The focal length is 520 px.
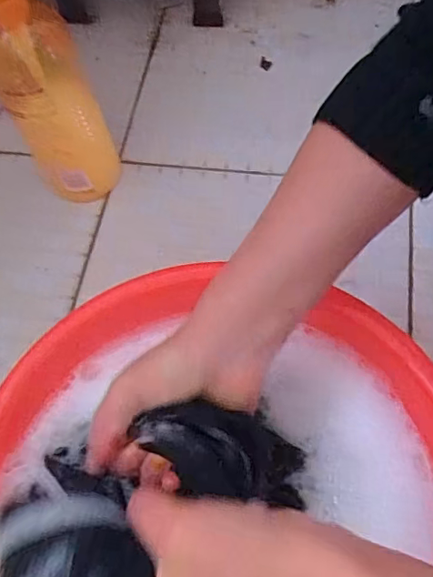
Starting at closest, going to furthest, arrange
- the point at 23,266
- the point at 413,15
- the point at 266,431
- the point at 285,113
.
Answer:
the point at 413,15 → the point at 266,431 → the point at 23,266 → the point at 285,113

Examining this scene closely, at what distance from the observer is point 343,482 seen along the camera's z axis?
0.360m

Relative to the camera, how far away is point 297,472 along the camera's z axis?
0.367 m

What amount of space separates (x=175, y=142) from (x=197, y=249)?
0.140 meters

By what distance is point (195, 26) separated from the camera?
66.0 centimetres

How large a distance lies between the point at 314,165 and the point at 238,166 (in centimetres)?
29.8

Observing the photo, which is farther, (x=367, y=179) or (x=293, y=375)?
(x=293, y=375)

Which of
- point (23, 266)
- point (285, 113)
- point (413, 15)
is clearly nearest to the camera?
point (413, 15)

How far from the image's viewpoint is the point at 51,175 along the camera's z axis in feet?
1.706

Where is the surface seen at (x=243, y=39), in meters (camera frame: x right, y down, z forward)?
(0.034, -0.316, 0.652)

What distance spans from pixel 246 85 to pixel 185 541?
528 millimetres

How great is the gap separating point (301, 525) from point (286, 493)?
0.357ft

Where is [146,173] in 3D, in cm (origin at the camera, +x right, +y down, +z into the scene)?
(-7.9, -13.0, 58.2)

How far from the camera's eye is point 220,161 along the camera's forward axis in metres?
0.575

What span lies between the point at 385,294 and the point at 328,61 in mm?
308

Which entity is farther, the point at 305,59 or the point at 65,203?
the point at 305,59

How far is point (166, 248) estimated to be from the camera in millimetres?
540

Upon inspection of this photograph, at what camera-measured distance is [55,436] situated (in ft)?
1.256

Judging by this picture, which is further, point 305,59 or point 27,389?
point 305,59

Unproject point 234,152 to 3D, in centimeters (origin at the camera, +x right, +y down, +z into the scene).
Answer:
(2.0, -15.4, 58.1)

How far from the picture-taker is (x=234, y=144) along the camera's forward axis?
1.921 ft

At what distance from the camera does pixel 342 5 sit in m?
0.660

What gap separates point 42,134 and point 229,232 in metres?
0.207
